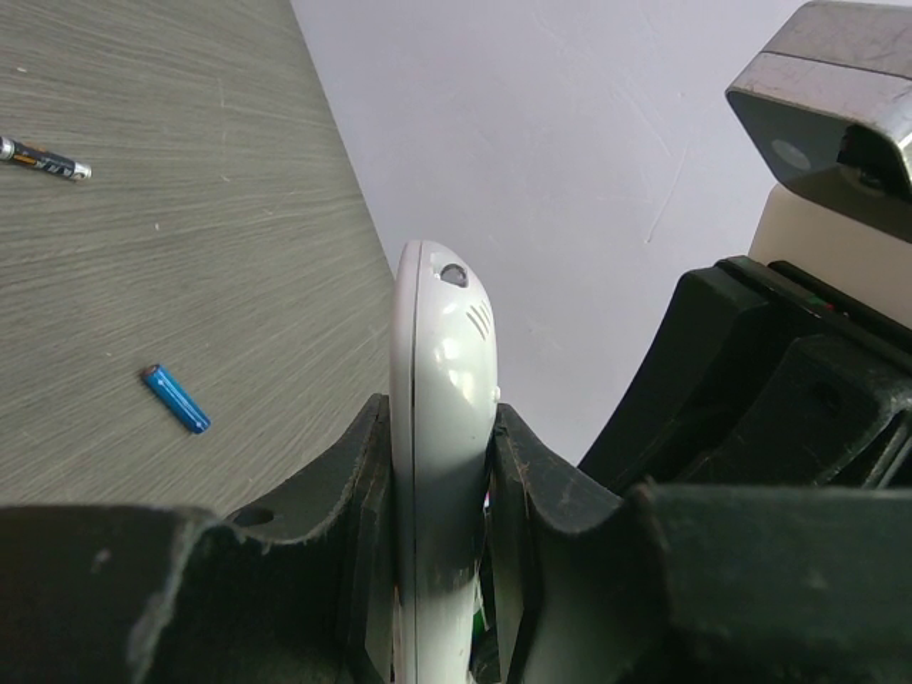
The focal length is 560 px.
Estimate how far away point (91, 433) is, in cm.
24.2
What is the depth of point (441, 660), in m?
0.113
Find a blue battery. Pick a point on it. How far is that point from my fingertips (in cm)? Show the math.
Where the fingertips would meet: at (444, 413), depth ≈ 14.9 cm
Blue battery: at (160, 381), depth ≈ 27.7 cm
Forward = object depth - fingertip depth = 27.7 - 14.9 = 12.8 cm
Right of the fingertips ≈ -14.5 cm
Down from the fingertips ≈ 0.0 cm
Total distance = √(forward² + right² + down²) = √(12.8² + (-14.5)² + 0.0²) = 19.3 cm
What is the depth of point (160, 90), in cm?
35.6
